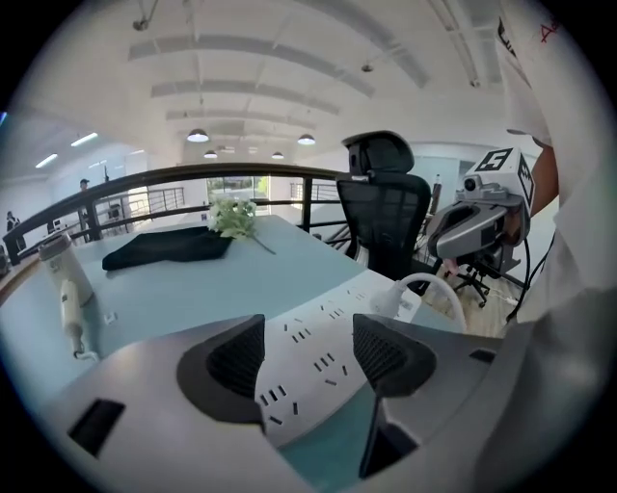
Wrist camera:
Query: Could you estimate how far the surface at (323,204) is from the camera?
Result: approximately 1.19 metres
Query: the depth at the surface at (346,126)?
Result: approximately 4.06 metres
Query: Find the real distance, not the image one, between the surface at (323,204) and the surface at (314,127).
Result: approximately 5.65 metres
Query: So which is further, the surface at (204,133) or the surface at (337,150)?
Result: the surface at (337,150)
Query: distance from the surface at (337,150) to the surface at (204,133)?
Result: approximately 4.18 metres
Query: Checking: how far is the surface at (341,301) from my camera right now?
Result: approximately 0.16 metres
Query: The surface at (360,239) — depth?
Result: approximately 0.76 metres
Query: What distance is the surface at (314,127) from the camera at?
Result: approximately 4.87 metres
